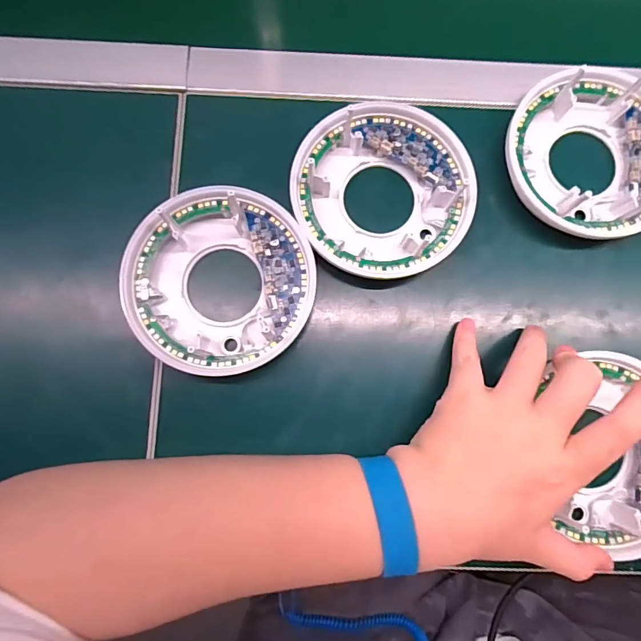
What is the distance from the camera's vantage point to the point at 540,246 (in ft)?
1.121

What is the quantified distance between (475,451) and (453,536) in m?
0.047

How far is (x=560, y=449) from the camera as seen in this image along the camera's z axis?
25.5 cm

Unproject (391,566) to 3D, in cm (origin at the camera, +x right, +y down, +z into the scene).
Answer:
(3.7, 12.9, 23.6)

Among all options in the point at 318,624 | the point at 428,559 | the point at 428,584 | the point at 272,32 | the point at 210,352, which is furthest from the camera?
the point at 272,32

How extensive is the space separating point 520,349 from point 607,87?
0.230 meters

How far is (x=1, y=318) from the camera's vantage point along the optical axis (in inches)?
12.74

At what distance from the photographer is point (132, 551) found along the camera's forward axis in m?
0.237

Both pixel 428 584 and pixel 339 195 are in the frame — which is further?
pixel 428 584

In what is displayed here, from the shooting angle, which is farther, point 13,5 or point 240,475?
point 13,5

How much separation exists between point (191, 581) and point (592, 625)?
0.404 m

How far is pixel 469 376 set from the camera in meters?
0.288

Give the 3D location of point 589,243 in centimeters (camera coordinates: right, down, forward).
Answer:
(20.6, -5.9, 34.2)

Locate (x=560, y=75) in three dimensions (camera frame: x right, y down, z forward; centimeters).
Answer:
(17.7, -18.1, 33.1)

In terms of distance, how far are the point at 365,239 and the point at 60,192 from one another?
0.905ft

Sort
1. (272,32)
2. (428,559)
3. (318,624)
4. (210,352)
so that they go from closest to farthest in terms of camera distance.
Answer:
(428,559) < (210,352) < (318,624) < (272,32)

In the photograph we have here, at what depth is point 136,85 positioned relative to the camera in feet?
1.161

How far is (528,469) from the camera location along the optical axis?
0.828 ft

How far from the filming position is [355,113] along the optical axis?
31.2 centimetres

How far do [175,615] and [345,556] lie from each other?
9.6cm

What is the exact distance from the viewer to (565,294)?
0.340 m

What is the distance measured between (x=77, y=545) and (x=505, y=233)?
1.127ft

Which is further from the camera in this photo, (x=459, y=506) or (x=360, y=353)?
(x=360, y=353)
